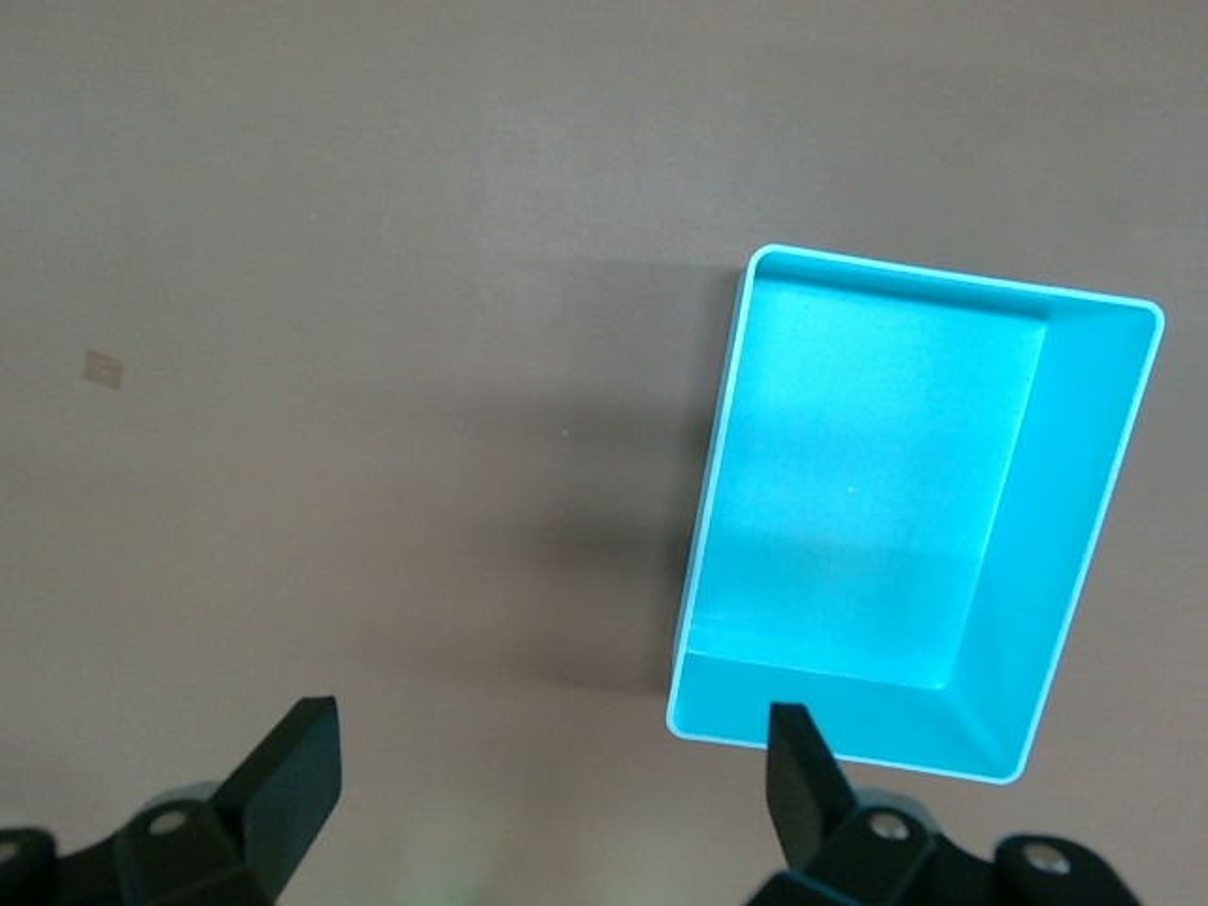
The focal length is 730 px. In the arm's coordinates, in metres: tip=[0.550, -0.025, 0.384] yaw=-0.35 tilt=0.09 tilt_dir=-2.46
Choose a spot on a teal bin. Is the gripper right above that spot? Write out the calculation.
Teal bin: at (1105, 491)
Going straight down, the gripper lands at: (613, 435)
Error right in the image ≈ 0.297 m
Error up in the image ≈ -0.018 m
Image right, in the arm's axes = (cos(yaw), sin(yaw)) = (cos(-0.35), sin(-0.35)) = (0.939, -0.343)
Image up, in the arm's axes = (-sin(yaw), cos(yaw)) = (0.343, 0.939)
Move = error right × image right + error up × image up = 0.297 × (0.939, -0.343) + (-0.018) × (0.343, 0.939) = (0.273, -0.119) m
Goal = tip + move = (0.550, -0.025) + (0.273, -0.119) = (0.823, -0.144) m
Distance to move = √(0.273² + (-0.119)²) = 0.298 m
Lined up (within 0.02 m)? 0.298 ≥ 0.02, so no
